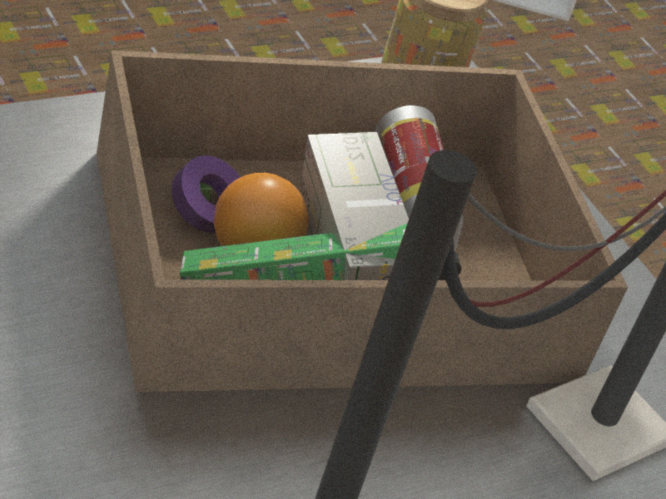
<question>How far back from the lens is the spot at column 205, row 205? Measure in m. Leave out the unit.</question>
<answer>1.35</answer>
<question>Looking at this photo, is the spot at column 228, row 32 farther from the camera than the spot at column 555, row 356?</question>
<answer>Yes.</answer>
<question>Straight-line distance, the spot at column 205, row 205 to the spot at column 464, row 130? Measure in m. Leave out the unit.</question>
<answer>0.29</answer>
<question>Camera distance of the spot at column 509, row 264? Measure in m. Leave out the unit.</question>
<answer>1.43</answer>
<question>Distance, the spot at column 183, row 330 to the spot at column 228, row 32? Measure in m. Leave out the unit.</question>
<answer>1.93</answer>
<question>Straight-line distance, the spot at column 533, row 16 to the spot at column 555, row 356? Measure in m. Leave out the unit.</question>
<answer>2.14</answer>
